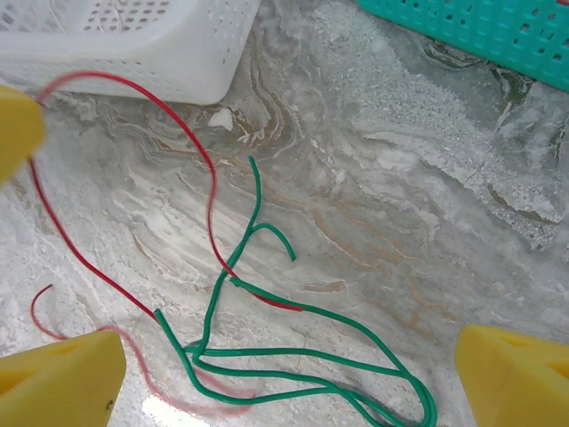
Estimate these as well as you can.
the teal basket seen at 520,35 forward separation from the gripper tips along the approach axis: 13 centimeters
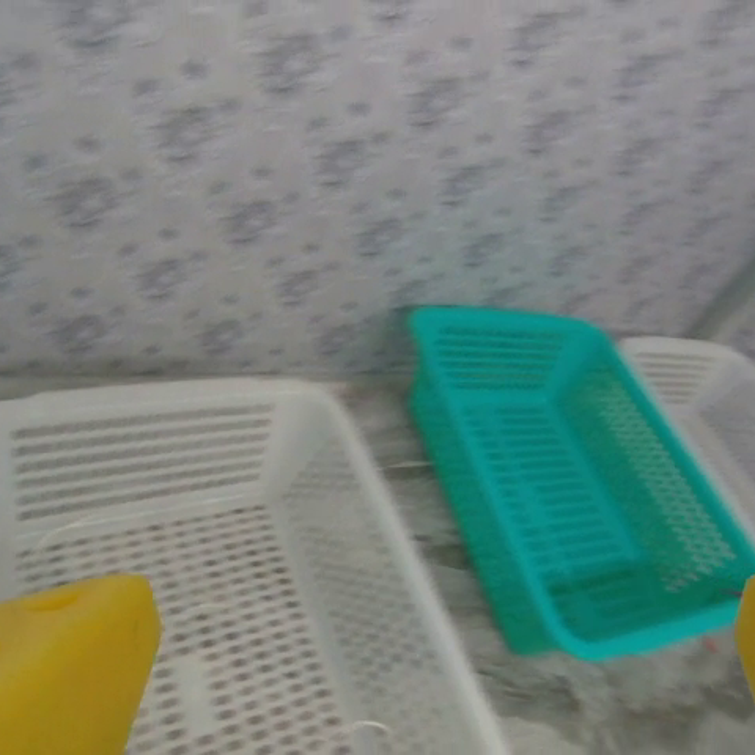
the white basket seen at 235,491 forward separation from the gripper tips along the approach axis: 34 centimeters
